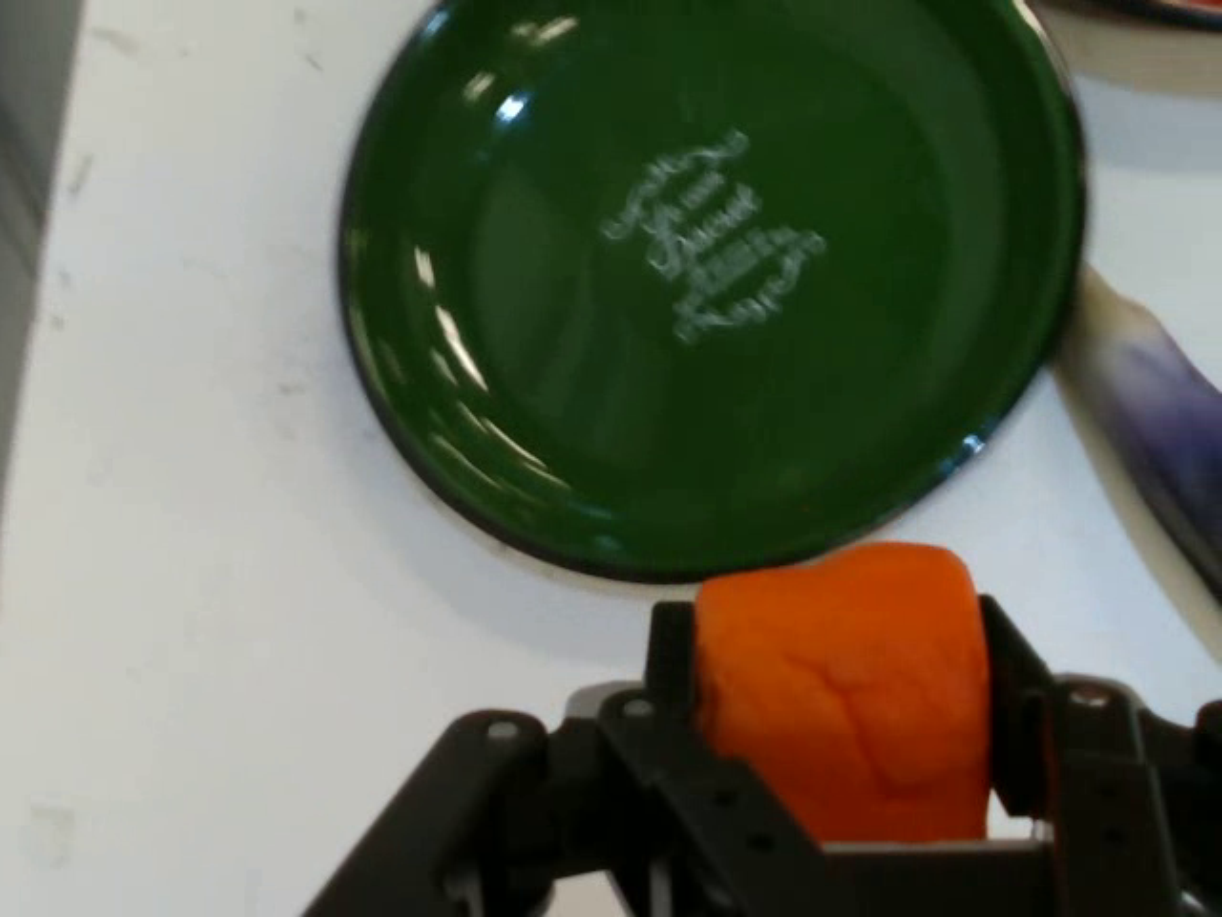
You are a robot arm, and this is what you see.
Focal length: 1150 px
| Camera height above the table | 13.9 inches |
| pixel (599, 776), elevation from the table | 8.6 inches |
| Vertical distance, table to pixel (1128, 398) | 0.9 inches |
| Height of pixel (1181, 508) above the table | 0.8 inches |
